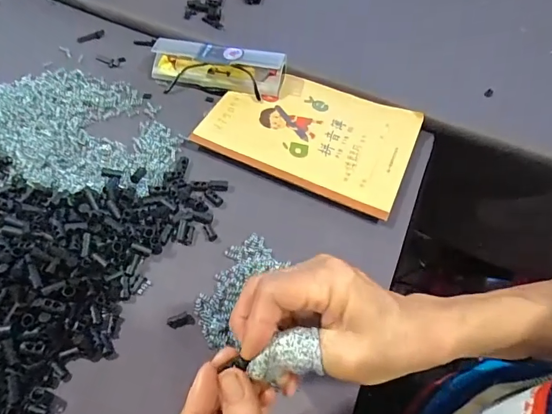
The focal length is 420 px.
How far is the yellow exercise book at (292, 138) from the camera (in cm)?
44.6
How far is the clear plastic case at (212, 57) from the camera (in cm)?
48.0
